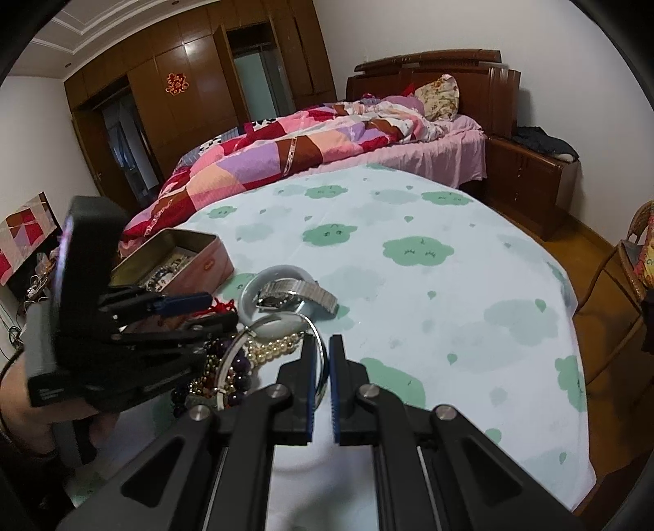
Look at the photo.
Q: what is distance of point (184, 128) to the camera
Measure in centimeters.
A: 243.5 cm.
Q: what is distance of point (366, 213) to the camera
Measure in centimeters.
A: 30.7 cm.
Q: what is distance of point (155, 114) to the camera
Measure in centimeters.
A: 213.3 cm.
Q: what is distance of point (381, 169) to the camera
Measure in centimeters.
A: 40.1 cm.
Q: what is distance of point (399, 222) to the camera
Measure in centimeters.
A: 27.6 cm.
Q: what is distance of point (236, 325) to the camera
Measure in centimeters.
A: 20.2 cm.
